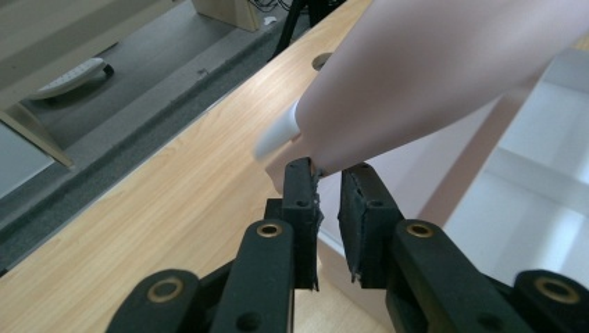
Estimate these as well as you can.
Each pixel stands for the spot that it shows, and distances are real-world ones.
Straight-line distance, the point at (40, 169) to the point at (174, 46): 37.9 in.
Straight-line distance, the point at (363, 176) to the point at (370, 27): 1.8 in.
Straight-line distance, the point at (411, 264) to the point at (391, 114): 1.4 in.
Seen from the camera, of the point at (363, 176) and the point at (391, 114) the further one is the point at (363, 176).
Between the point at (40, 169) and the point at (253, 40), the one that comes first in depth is the point at (40, 169).
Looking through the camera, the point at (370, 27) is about 2.7 in away.
